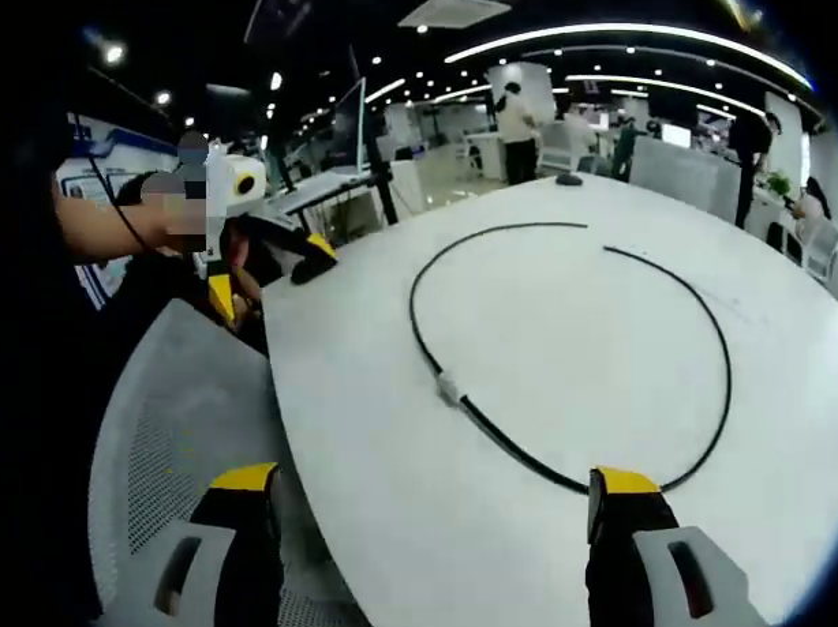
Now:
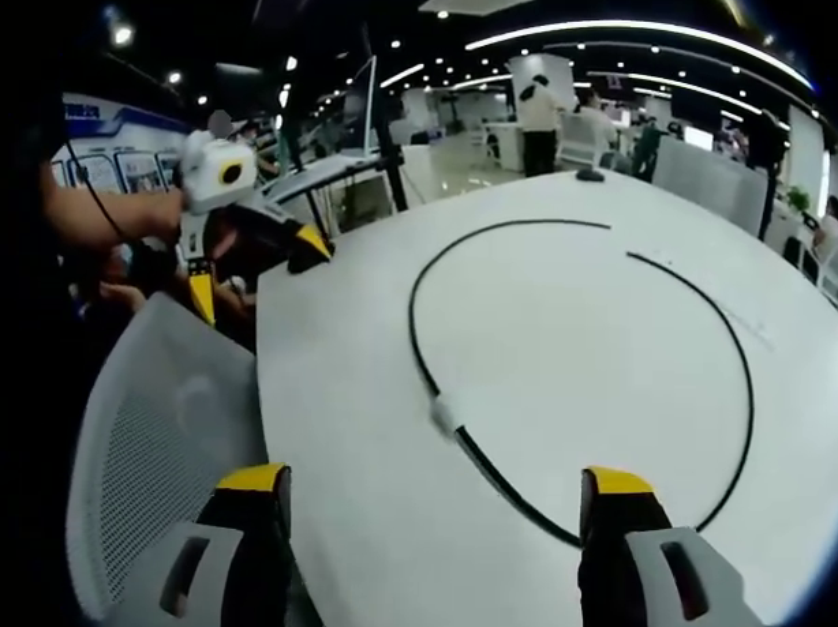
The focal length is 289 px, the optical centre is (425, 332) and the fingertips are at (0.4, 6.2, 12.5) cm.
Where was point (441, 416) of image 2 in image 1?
[446, 391]
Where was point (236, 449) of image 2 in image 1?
[255, 442]
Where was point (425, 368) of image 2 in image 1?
[429, 355]
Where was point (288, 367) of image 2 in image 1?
[302, 365]
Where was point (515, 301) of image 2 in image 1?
[506, 295]
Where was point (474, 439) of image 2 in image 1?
[476, 408]
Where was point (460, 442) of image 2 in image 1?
[465, 410]
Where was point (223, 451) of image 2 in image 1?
[242, 445]
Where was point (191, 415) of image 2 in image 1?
[211, 413]
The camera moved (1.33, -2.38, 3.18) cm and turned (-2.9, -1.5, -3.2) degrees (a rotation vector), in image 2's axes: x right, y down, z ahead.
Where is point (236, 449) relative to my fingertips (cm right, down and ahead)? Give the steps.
In image 1: (255, 442)
Lens distortion: too large to triangulate
Depth by eye ≈ 22.9 cm
Right of the camera ≈ -19.0 cm
Down from the camera ≈ 11.8 cm
From the fingertips = (right, down, depth) - fingertips = (-19.0, 11.8, 22.9) - (0.4, 6.2, 12.5) = (-19.4, 5.6, 10.4) cm
If I closed now, would that point be between the fingertips? no
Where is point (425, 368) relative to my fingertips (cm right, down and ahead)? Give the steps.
In image 1: (429, 355)
Lens distortion: small
Corrected for the turn = (429, 355) rotated by (2.9, 1.5, 3.2) degrees = (436, 341)
Disparity in y = 341 - 368 = -27 px
Pixels from centre = 341 - 332 = 9 px
Depth = (focal length × move down - pixels from centre × move ahead) / disparity = (289 × (-2.38) - 9 × 3.18) / (-27) = (-687.82 - 28.62) / (-27) = -716.44 / (-27) = 26.5 cm
Right of the camera = (x - centre x) × depth / focal length = (425 - 425) × 26.5 / 289 = 0.0 cm
Down from the camera = (y - centre y) × depth / focal length = (368 - 332) × 26.5 / 289 = 3.3 cm
From the fingertips = (right, down, depth) - fingertips = (0.0, 3.3, 26.5) - (0.4, 6.2, 12.5) = (-0.4, -2.9, 14.0) cm
If I closed now, would that point be between the fingertips? no
